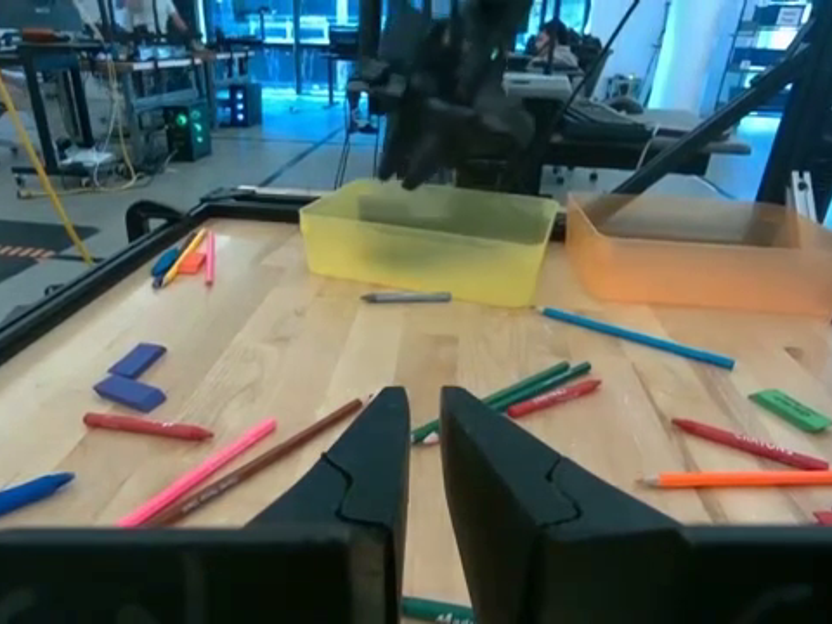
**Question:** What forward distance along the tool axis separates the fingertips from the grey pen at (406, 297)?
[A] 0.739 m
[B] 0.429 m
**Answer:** [B]

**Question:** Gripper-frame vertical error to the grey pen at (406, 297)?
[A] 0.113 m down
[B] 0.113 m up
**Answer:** [A]

